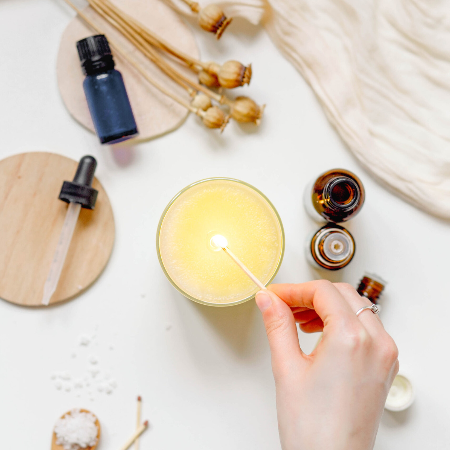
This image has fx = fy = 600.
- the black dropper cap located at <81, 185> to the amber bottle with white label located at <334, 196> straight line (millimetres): 153
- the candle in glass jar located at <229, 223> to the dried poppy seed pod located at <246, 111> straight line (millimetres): 81
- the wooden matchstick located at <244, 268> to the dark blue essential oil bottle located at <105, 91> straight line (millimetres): 144
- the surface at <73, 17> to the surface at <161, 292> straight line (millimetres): 185
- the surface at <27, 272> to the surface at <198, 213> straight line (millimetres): 118
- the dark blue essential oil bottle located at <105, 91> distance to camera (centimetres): 37
